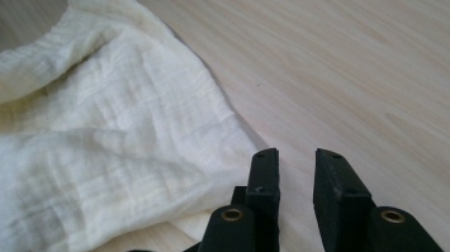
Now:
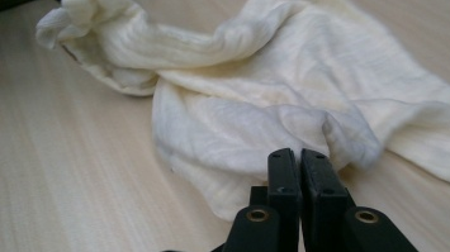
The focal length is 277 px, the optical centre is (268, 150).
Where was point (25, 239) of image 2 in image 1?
out of view
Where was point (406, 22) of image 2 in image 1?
[232, 46]
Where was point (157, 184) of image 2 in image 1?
out of view
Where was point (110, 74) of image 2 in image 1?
out of view
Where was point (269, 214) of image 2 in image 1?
on the gripper
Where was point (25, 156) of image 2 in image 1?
out of view
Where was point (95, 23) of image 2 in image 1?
out of view
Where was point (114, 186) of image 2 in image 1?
out of view
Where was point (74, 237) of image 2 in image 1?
out of view
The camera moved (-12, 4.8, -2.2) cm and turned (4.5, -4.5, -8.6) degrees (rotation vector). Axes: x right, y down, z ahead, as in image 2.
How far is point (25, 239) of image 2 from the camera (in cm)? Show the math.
In image 1: out of view, so can't triangulate
Depth ~ 15.1 cm
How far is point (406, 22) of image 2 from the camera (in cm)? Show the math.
In image 1: (232, 46)
Lens distortion: small
With the camera's turn undone = (232, 46) rotated by (-4.5, 4.5, 8.6) degrees = (268, 68)
Shift in x = 268 - 406 = -138 px
Pixels from centre = 268 - 268 = 0 px
Depth = (focal length * move right - pixels from centre * move ahead) / shift = (277 * (-12) - 0 * (-2.2)) / (-138) = (-3324 - 0) / (-138) = -3324 / (-138) = 24.1 cm
